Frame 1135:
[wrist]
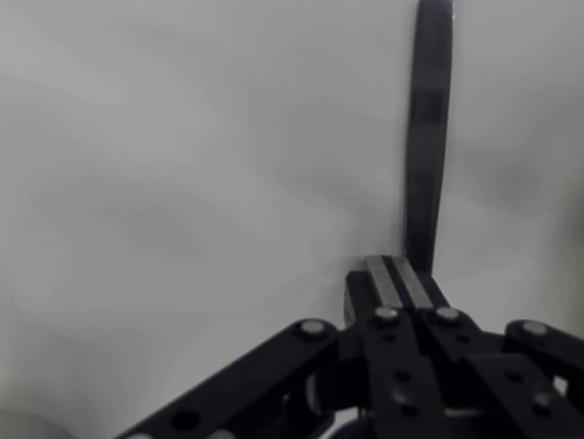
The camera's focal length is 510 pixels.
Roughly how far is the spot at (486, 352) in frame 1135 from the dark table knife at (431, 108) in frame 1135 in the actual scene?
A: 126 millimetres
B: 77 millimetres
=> B
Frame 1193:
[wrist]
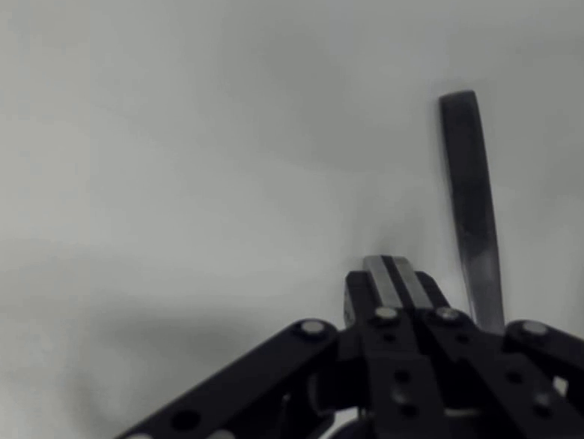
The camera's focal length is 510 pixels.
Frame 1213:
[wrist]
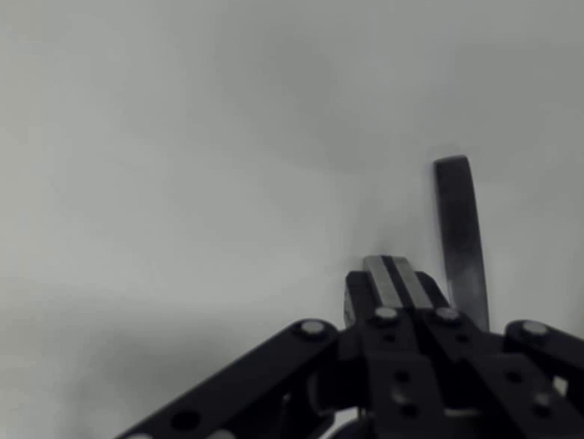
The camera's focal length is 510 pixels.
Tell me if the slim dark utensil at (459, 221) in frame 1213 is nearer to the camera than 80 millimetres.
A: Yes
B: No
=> B
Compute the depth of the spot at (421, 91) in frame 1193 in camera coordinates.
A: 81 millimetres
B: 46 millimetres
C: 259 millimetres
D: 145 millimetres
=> D
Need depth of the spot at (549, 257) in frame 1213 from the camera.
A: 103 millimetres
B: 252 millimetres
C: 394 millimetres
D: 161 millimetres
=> D
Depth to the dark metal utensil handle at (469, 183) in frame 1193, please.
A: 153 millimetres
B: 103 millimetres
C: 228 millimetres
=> A
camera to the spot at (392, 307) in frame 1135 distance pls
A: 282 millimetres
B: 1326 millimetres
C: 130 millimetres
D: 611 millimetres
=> C
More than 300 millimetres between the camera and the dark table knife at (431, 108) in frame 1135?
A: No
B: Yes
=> A
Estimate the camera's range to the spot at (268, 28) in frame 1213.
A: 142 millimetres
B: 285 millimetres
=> A
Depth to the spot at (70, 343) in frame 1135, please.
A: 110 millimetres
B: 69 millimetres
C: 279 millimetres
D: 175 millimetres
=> D
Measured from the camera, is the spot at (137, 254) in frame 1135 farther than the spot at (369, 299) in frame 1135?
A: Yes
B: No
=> A
